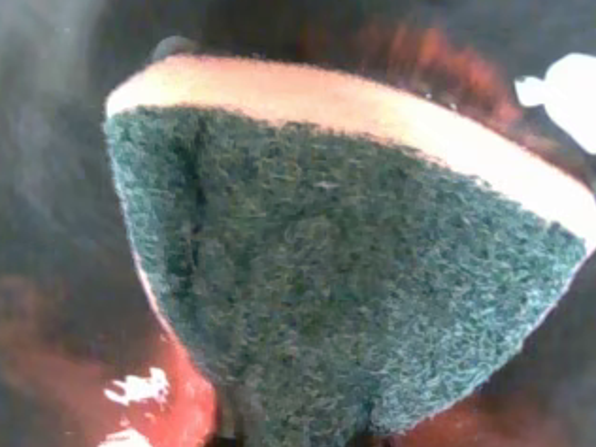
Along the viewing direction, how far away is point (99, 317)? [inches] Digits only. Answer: 4.0
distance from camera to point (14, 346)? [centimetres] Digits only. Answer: 10.5
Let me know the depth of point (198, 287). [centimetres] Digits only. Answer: 7.3
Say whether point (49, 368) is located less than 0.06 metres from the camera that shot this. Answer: No.
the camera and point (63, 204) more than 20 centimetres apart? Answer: No.
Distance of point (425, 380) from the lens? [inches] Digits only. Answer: 2.9
